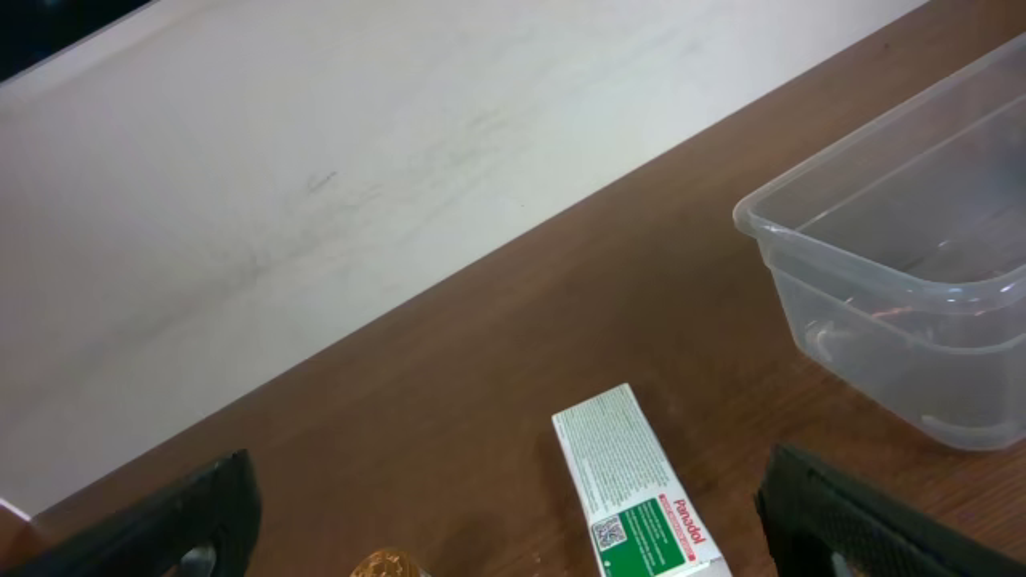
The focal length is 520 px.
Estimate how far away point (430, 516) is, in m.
0.34
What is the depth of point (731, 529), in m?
0.24
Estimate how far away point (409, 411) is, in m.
0.45
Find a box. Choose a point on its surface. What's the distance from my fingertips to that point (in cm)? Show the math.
Where the fingertips would meet: pixel (510, 474), depth ≈ 9.5 cm
Box: pixel (650, 534), depth ≈ 22.9 cm
Ahead = object depth - fingertip depth = 22.9 - 9.5 = 13.4 cm
Right of the fingertips ≈ 6.0 cm
Down from the fingertips ≈ 7.5 cm
Distance = √(ahead² + right² + down²) = √(13.4² + 6.0² + 7.5²) = 16.5 cm
